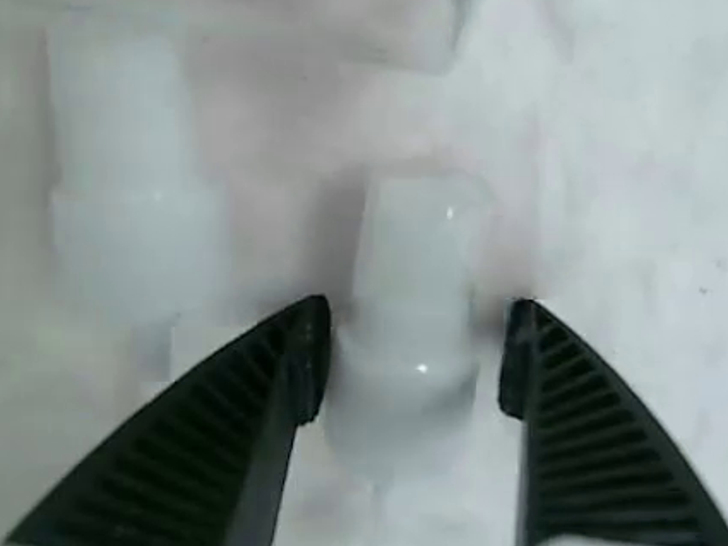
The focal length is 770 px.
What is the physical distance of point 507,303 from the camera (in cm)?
12.4

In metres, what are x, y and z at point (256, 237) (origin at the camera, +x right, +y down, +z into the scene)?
(-0.017, -0.006, 0.121)

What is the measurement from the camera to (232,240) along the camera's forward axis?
12.1 cm

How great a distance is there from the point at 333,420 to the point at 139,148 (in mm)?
54

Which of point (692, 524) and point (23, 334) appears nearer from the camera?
point (692, 524)

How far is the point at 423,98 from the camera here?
10.9 cm

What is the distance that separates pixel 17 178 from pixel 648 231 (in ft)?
0.32

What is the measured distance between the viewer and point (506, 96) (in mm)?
108

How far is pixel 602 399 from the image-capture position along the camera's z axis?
105 mm

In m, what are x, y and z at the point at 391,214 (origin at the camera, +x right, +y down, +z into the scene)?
(0.004, -0.009, 0.114)

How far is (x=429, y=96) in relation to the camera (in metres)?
0.11

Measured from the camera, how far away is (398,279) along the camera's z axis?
117 mm

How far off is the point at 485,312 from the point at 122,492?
6.2 centimetres

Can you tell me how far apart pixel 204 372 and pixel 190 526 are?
1.08 inches

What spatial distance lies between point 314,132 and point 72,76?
3.4cm

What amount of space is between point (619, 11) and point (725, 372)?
64mm

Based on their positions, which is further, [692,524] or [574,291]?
[574,291]

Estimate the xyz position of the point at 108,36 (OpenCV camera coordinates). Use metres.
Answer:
(-0.035, -0.032, 0.105)

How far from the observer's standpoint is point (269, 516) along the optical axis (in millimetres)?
110

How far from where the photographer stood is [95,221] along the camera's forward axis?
111 mm
